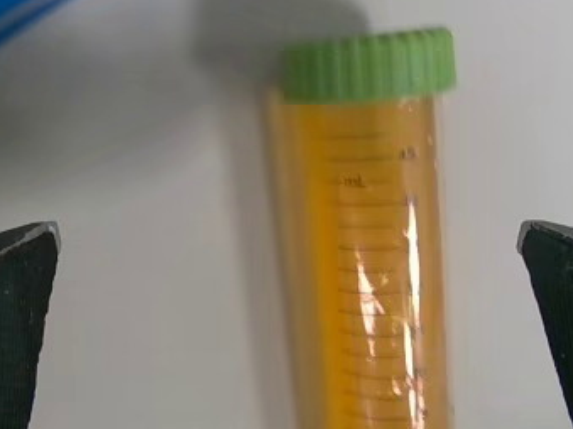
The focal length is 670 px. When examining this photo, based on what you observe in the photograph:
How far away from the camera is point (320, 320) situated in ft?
0.488

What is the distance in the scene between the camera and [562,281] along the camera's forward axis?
0.306ft

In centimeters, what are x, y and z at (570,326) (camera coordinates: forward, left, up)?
(9.1, -3.7, -1.5)

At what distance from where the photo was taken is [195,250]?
0.469 feet

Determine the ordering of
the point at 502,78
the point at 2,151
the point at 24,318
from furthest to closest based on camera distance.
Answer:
1. the point at 502,78
2. the point at 2,151
3. the point at 24,318

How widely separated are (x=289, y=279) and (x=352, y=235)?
0.020 metres

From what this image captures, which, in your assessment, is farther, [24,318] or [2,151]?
[2,151]

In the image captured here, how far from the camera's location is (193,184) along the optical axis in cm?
14.0

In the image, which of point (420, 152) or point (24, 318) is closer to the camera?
point (24, 318)

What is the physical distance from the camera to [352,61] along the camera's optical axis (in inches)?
4.97

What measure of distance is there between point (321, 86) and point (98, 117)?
0.045 meters

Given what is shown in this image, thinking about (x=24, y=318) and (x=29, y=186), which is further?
(x=29, y=186)

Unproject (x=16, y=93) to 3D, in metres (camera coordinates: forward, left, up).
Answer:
(0.125, 0.053, 0.024)

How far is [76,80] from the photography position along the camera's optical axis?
5.08 inches

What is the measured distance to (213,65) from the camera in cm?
13.7

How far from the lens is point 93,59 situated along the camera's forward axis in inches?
5.10

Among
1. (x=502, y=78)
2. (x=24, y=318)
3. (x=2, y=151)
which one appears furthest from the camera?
(x=502, y=78)

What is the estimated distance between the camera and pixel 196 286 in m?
0.144

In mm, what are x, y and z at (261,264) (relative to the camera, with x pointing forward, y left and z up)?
(148, 6, -11)

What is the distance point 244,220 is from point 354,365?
0.127 ft
